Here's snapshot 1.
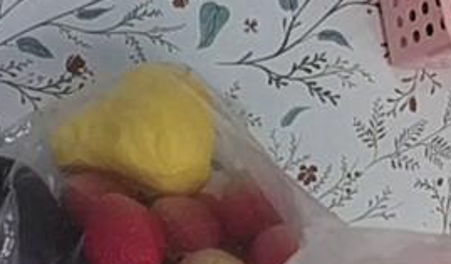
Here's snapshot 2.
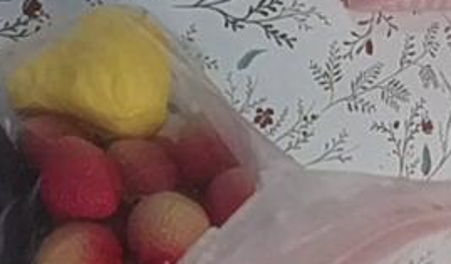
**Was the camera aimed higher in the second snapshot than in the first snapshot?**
no

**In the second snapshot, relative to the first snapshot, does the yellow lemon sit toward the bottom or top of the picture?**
top

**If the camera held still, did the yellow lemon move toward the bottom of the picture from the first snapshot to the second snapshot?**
no

